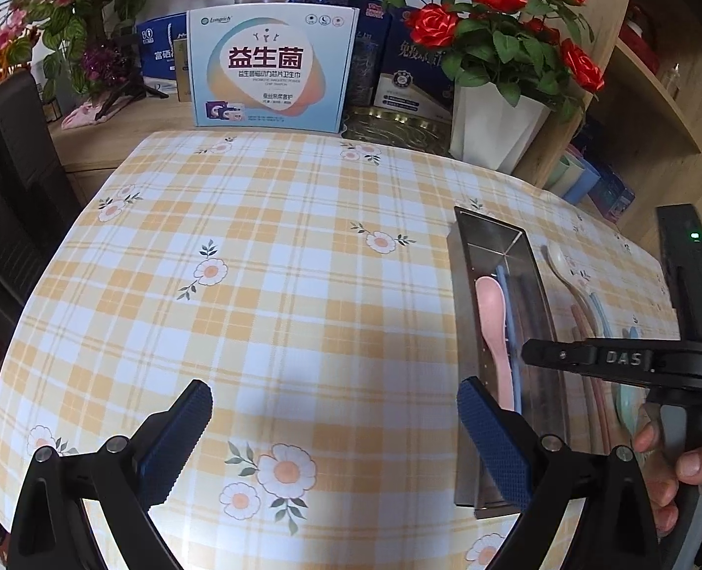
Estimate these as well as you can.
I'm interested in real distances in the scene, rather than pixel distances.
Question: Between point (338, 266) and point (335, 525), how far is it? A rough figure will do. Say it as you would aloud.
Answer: Eight inches

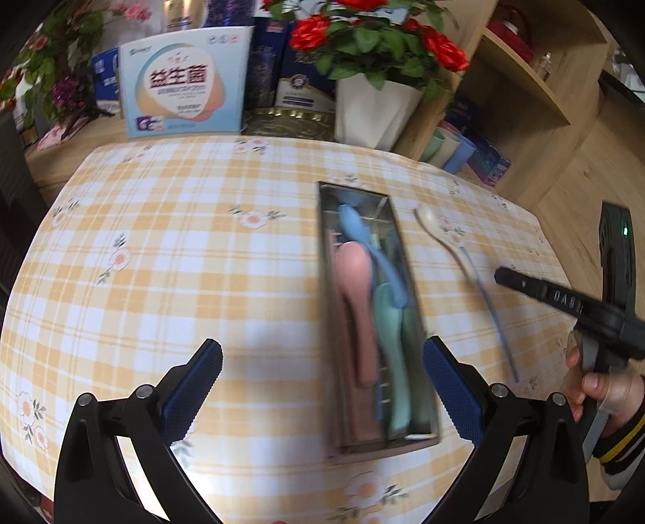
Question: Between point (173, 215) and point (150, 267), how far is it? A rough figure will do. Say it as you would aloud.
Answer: Three inches

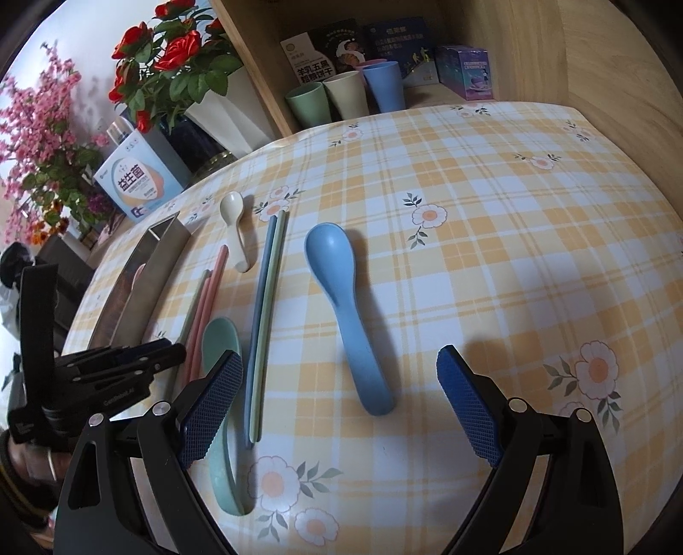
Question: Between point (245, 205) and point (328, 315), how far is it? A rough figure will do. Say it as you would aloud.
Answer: Nine inches

